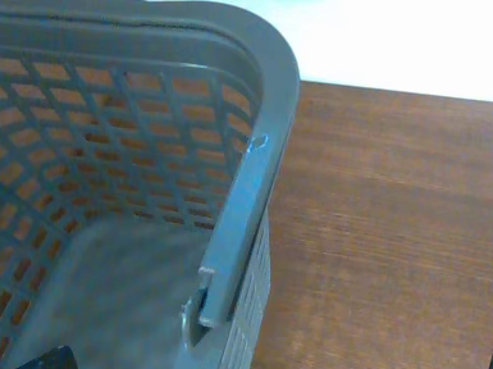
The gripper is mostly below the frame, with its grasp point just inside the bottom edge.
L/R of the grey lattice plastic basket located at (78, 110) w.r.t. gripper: left
